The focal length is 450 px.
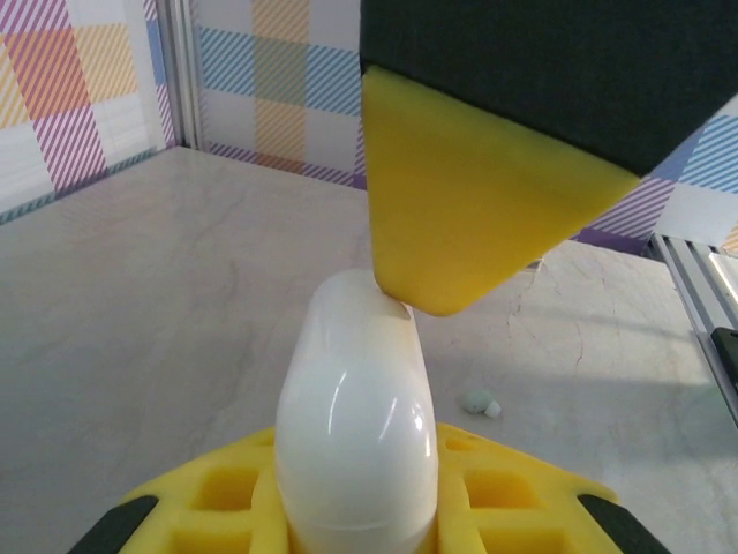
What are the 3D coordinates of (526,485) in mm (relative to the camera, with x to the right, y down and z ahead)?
(24, 30, 65)

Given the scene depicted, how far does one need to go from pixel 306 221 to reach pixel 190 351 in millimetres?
240

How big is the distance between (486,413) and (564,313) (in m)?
0.172

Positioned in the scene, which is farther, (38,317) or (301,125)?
(301,125)

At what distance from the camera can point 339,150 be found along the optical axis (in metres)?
0.709

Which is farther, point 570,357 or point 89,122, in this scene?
point 89,122

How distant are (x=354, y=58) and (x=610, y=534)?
671 mm

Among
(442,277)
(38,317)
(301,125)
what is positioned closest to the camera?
(442,277)

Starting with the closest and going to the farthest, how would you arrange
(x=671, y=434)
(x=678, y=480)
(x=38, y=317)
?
1. (x=678, y=480)
2. (x=671, y=434)
3. (x=38, y=317)

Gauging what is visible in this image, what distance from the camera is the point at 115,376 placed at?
0.326m

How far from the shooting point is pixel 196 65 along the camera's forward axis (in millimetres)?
700

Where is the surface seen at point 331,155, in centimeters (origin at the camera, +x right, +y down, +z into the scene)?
(-4.9, -19.5, 71.8)

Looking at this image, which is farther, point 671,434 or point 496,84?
point 671,434

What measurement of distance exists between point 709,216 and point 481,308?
393 mm

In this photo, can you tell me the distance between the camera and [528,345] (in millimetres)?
403

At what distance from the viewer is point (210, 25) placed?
0.668 metres

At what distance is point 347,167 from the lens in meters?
0.720

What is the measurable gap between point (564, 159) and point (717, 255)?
0.693 m

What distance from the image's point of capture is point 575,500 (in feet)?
0.197

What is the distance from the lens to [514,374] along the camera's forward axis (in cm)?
37.1

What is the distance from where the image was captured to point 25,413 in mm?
295

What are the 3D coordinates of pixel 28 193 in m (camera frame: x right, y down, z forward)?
(-0.394, -0.100, 0.527)

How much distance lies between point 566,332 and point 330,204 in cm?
32.3
